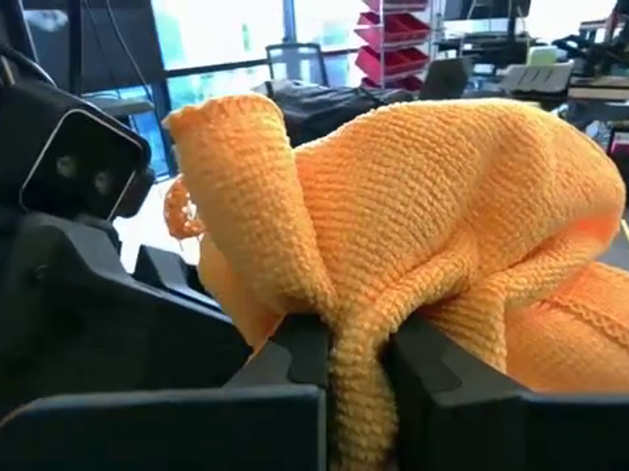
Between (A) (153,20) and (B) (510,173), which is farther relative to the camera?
(A) (153,20)

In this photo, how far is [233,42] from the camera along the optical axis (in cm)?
349.6

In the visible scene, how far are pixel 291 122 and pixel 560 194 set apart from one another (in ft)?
3.551

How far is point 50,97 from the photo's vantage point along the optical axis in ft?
0.502

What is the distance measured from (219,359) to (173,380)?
1.3cm

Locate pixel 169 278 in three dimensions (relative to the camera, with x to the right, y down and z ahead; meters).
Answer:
(-0.053, 0.016, 0.155)

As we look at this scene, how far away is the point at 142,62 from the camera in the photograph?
3004 mm

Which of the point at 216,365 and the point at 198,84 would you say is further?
the point at 198,84

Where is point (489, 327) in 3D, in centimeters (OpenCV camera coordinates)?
(3.6, 1.9, 8.7)

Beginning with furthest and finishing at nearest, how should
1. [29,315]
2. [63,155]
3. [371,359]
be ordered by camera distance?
[63,155] → [29,315] → [371,359]

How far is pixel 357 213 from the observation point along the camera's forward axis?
8.6 cm

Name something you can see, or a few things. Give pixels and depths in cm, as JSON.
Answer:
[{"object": "cloth", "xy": [358, 343], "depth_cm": 7.8}]

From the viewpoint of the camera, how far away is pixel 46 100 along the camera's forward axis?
0.153 meters

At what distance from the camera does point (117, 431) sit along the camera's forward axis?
1.37 inches

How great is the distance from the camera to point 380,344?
0.080 m

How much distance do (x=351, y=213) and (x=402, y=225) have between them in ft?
0.034

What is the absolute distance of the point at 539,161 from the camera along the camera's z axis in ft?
0.294

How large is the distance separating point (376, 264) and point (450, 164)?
0.026 m
